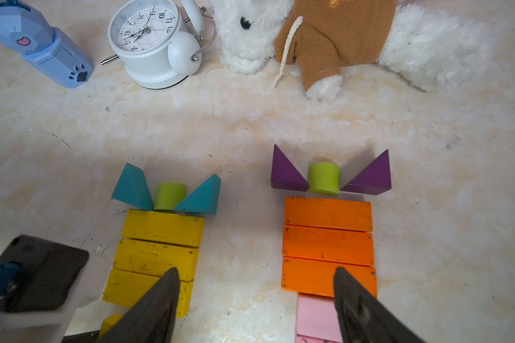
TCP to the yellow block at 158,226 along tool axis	10.9 centimeters.
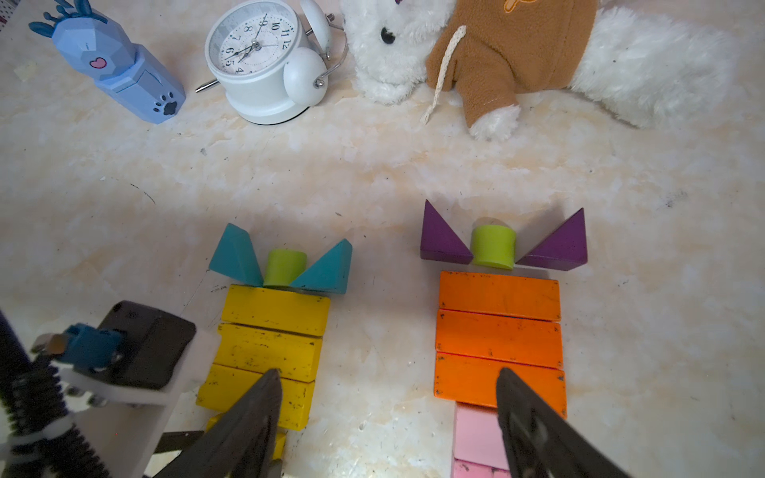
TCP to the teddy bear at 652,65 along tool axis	17.4 centimeters.
